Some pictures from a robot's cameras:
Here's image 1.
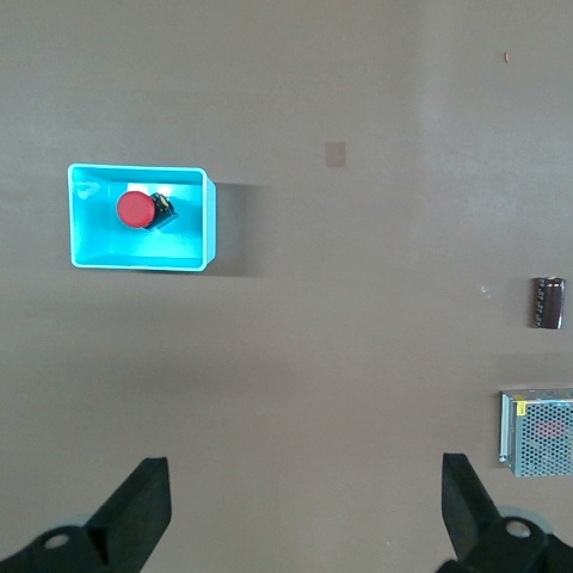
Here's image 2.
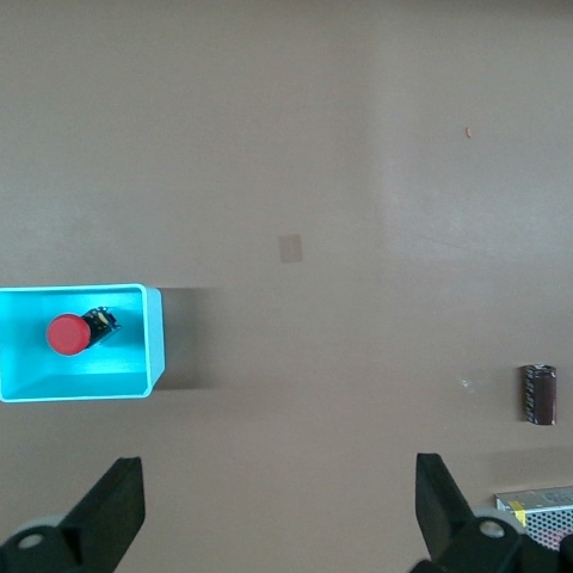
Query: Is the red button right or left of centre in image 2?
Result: left
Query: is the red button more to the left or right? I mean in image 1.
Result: left
